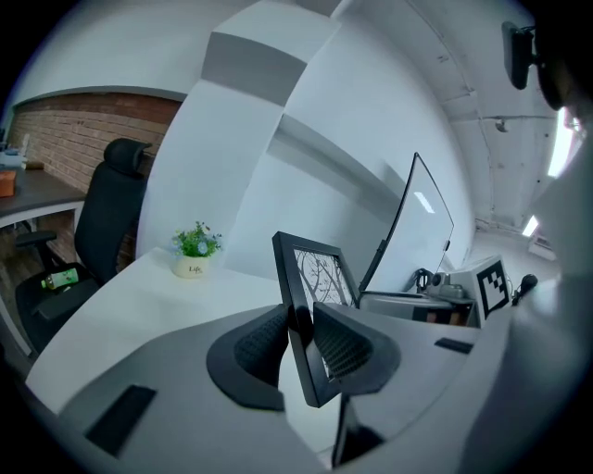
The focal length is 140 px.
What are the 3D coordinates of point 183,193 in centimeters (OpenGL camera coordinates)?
(-44.4, 15.9, -44.2)

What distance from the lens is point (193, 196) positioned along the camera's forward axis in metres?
0.455

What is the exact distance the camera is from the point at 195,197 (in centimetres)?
45.9

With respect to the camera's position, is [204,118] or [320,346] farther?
[204,118]

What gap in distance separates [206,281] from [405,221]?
1039mm

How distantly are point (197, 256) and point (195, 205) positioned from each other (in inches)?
8.42

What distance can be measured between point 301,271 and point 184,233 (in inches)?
16.13

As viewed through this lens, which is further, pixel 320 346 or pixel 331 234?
pixel 331 234

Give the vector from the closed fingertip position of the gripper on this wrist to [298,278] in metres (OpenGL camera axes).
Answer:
(-0.008, 0.013, -0.018)

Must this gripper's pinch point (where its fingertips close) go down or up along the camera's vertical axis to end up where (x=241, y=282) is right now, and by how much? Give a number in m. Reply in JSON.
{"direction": "down", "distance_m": 0.136}

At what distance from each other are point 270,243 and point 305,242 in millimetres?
686

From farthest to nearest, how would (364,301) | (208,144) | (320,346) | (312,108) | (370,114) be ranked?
(370,114) > (312,108) > (208,144) > (364,301) > (320,346)

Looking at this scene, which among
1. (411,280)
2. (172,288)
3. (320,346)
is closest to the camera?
(320,346)

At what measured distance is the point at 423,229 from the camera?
0.835 m

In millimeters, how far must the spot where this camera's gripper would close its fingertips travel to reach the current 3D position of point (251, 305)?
392

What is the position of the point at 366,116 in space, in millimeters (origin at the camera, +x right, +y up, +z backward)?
(412, 725, -649)

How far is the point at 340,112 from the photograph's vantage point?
597 millimetres

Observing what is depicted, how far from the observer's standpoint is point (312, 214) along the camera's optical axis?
855 mm

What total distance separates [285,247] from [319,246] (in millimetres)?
42

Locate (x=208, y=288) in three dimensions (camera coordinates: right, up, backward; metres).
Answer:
(-0.294, -0.176, -0.397)

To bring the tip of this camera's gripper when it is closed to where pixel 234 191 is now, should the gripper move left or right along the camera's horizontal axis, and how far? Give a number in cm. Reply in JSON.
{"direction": "left", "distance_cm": 25.6}

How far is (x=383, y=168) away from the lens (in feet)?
2.518

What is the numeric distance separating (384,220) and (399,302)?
45.43 inches

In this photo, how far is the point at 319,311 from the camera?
0.317ft

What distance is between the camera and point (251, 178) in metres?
0.517

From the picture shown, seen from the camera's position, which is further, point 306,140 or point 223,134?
point 306,140

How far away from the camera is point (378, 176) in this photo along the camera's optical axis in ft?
2.513
